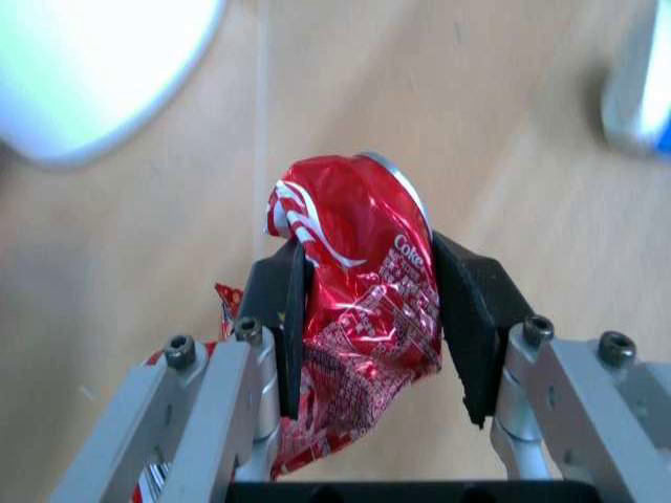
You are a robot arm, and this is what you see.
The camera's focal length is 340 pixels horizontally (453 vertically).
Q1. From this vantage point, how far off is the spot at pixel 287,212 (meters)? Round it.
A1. 0.12 m

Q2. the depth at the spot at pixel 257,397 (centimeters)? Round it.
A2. 8 cm

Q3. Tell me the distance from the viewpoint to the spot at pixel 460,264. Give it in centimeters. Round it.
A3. 11 cm

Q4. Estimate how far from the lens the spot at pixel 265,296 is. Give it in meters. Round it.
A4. 0.10 m

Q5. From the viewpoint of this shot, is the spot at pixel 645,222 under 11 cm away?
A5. No

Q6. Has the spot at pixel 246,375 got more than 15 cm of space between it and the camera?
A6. No

